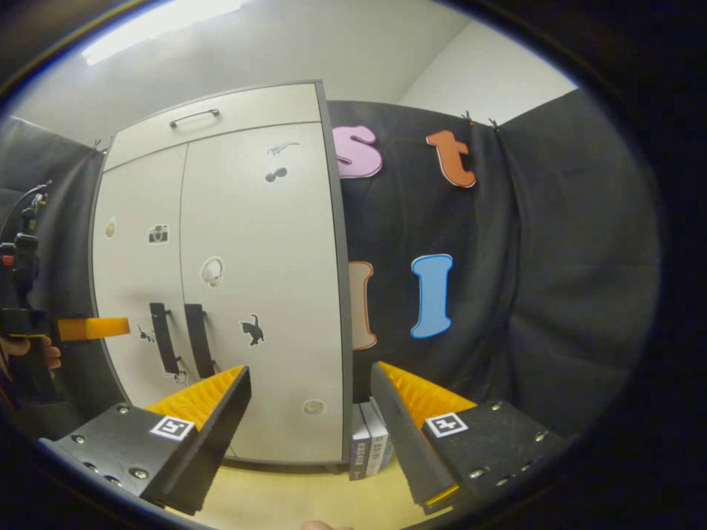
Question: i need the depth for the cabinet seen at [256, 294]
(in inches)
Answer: approx. 13.4 inches

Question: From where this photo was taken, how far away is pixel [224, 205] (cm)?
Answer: approx. 32.6 centimeters

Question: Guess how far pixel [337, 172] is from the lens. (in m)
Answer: approx. 0.375 meters

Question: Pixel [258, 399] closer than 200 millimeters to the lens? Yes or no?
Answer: no

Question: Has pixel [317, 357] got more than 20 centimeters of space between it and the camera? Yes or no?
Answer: yes

